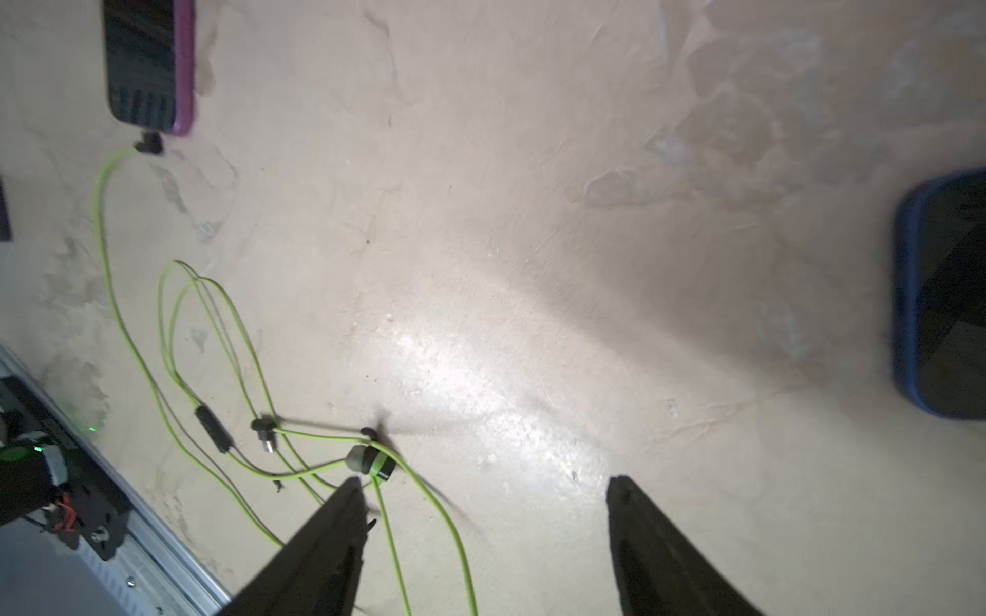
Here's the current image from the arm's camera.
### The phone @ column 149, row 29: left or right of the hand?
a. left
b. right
a. left

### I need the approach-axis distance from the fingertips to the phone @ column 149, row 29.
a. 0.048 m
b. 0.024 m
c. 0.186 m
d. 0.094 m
c. 0.186 m

